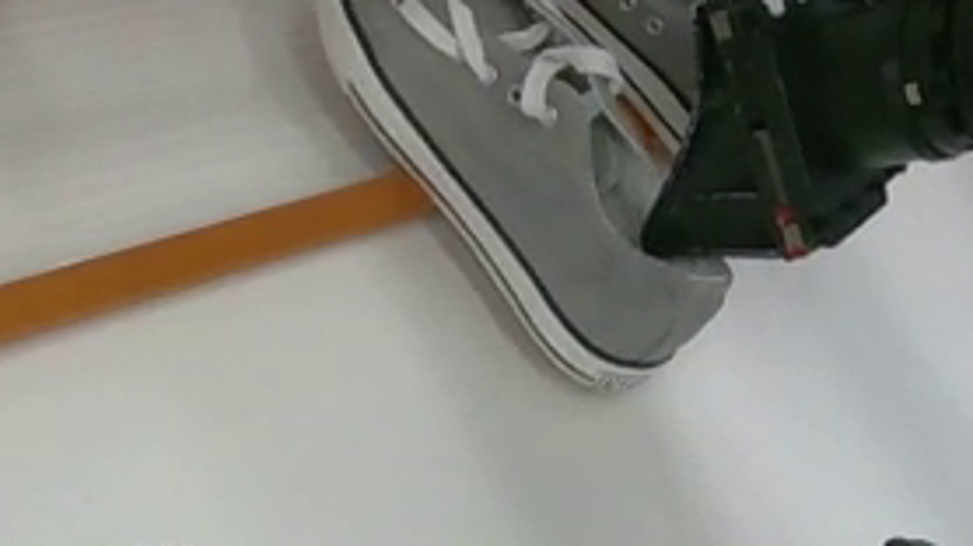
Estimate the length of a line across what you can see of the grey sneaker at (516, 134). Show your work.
Real size ≈ 9.8 cm
Edge pixels: (435, 198), (613, 61)
Apparent size = √((613 - 435)² + (198 - 61)²) = 225 px
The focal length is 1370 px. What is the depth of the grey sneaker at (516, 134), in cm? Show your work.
Depth = focal length · real size / apparent size = 1370 · 9.8 / 225 = 59.7 cm
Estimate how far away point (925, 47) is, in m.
0.43
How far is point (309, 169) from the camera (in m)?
0.60
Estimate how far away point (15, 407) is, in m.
0.50
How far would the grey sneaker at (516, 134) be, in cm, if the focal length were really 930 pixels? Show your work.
Depth = focal length · real size / apparent size = 930 · 9.8 / 225 = 40.5 cm
